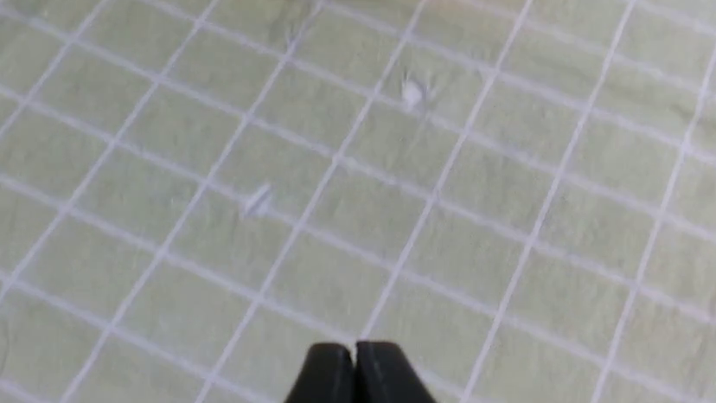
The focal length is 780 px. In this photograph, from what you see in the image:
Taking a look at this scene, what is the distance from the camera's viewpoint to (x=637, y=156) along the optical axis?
38.1cm

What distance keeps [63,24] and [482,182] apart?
0.221m

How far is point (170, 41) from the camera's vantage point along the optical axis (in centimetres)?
38.8

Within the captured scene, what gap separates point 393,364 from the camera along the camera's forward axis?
10.6 cm

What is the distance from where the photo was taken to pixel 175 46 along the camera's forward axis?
387 mm

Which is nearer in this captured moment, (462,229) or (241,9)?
(462,229)

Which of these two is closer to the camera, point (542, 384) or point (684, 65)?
point (542, 384)

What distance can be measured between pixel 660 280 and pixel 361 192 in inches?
5.44

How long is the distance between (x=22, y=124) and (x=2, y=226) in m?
0.052

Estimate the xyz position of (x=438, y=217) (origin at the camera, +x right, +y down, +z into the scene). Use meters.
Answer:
(0.037, 0.007, 0.360)

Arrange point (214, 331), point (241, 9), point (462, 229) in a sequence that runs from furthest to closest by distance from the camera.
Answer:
1. point (241, 9)
2. point (462, 229)
3. point (214, 331)

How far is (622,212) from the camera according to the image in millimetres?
367

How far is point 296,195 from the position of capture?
1.177 feet

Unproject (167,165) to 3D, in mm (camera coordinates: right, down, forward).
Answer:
(-88, -17, 359)

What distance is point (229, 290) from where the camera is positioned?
338mm

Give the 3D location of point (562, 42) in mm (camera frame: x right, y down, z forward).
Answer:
(104, -81, 406)

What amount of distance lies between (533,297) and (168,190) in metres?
0.170

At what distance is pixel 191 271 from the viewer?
0.340 metres

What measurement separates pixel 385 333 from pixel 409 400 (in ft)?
0.797

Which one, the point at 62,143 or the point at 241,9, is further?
the point at 241,9

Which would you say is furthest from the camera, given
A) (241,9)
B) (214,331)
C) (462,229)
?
(241,9)

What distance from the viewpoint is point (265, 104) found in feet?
1.238

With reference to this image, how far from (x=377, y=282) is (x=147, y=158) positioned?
12.1 centimetres
